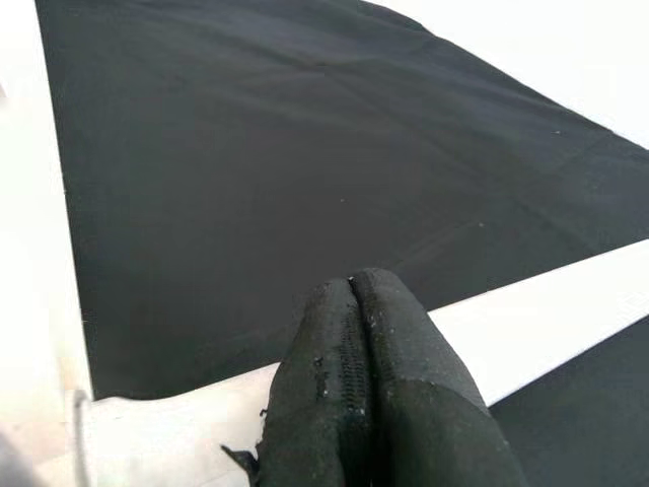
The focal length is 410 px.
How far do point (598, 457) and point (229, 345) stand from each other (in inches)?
7.17

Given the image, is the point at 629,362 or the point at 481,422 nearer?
the point at 481,422

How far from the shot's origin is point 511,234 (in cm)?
31.1

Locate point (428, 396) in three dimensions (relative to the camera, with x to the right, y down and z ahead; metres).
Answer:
(0.015, 0.022, 0.060)

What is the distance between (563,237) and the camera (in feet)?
1.059

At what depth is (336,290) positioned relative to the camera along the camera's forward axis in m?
0.086

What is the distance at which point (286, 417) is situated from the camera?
0.197ft

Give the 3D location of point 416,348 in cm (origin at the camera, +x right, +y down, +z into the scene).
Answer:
(1.4, 1.7, 6.6)

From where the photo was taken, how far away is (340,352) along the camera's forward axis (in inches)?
2.58

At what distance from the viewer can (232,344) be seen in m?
0.198

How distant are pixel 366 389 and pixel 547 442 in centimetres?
17.6

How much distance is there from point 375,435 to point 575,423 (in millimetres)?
191

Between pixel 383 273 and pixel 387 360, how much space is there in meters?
0.029

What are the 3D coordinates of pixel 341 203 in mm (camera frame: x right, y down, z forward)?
(9, -28, 299)

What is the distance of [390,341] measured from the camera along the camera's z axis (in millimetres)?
67

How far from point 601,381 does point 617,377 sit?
1.2 cm

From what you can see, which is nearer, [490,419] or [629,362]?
[490,419]

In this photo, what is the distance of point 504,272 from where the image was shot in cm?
27.4

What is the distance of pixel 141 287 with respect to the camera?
0.684 ft

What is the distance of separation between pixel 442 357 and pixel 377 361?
0.034 ft
